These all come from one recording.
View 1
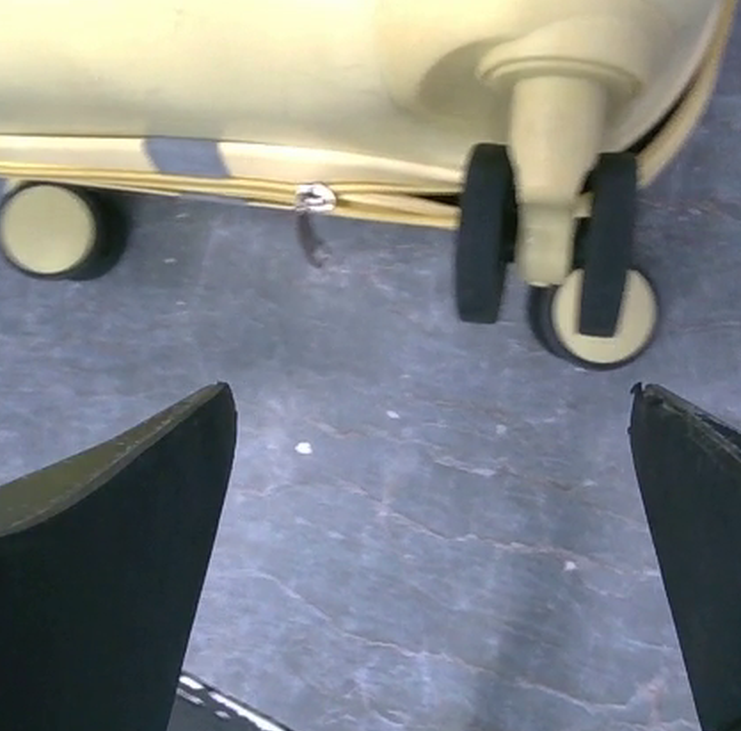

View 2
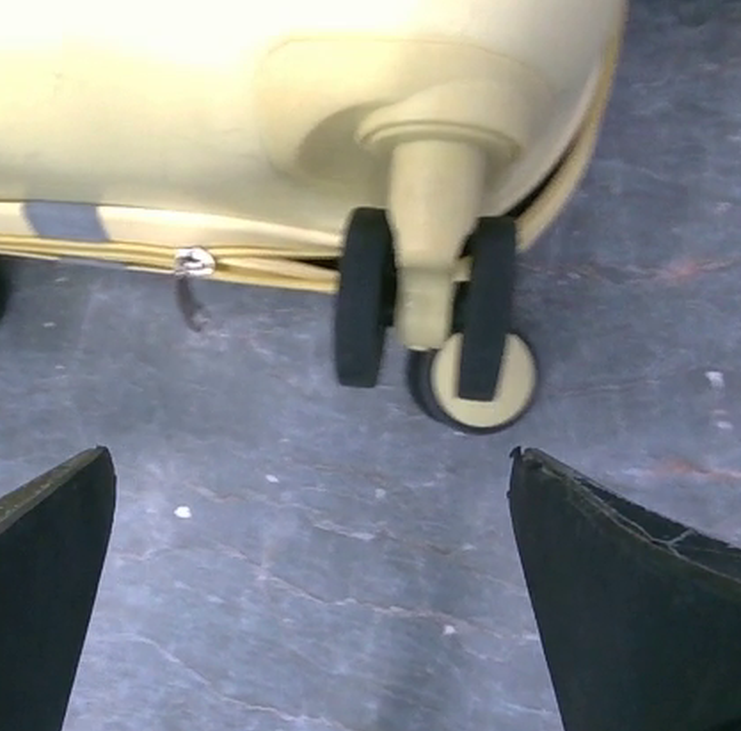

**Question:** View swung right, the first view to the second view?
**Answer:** Yes

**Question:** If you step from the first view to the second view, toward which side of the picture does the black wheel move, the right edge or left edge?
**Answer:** Left edge

